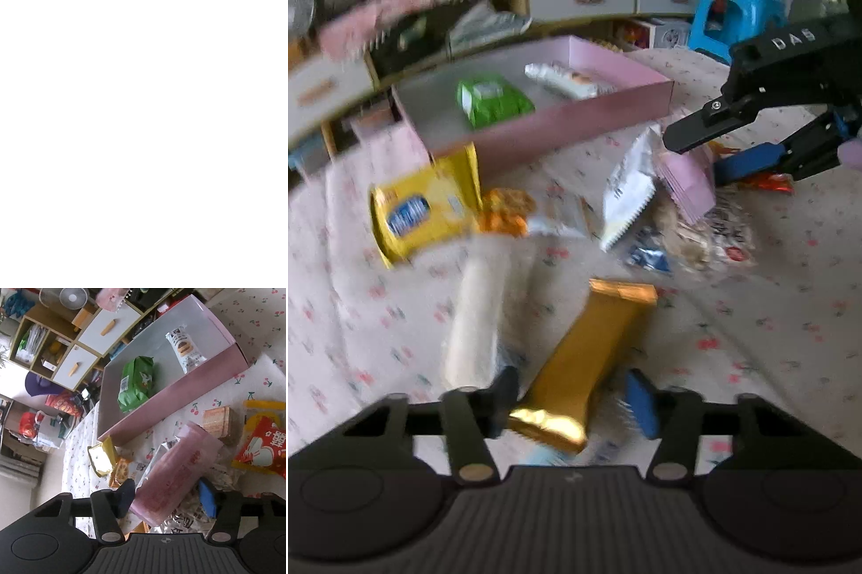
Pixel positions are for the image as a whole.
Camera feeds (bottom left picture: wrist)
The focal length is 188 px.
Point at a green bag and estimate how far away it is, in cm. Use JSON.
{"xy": [135, 381], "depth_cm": 27.4}
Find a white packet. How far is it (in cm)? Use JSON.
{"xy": [186, 349], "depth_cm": 24.7}
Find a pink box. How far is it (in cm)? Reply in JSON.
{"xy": [191, 389], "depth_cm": 22.8}
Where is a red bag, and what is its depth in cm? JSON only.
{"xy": [284, 457], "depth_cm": 12.6}
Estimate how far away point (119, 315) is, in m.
0.85
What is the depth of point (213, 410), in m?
0.20
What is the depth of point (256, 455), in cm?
14.4
